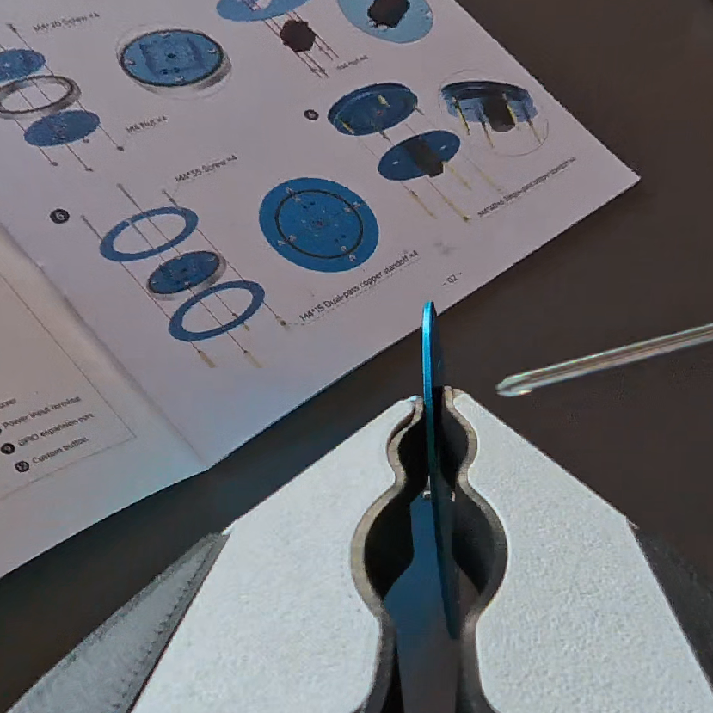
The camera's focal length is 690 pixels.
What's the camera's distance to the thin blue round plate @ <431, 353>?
13.9 cm.
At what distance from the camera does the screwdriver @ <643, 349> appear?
20.0 cm.
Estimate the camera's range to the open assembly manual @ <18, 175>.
23.5 cm.
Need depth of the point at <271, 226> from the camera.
24.2 cm.
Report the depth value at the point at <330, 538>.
9.3 cm.
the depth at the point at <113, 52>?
27.0 cm.
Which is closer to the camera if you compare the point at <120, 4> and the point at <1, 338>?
The point at <1, 338>.
